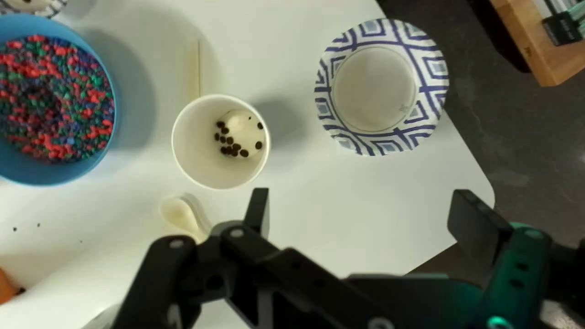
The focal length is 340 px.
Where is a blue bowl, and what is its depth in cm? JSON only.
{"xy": [66, 173], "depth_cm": 37.0}
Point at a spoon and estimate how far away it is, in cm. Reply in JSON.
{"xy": [179, 214], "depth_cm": 42.7}
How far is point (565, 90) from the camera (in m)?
1.085
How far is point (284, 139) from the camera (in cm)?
41.1
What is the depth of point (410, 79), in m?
0.391
